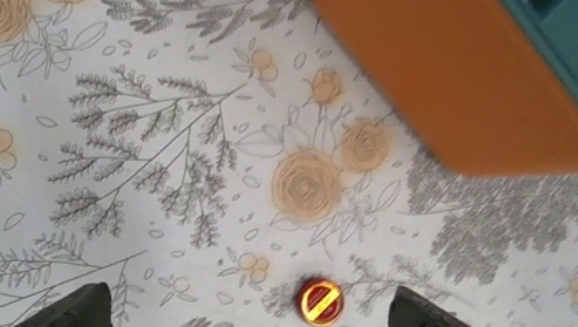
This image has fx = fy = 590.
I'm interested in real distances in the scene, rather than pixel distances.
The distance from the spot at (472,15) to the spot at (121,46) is 168 millimetres.
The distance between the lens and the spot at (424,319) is 116 millimetres.
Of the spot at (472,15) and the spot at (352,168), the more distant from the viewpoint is the spot at (352,168).
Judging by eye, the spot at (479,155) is 303 millimetres from the camera.
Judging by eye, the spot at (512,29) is 220 millimetres from the camera.
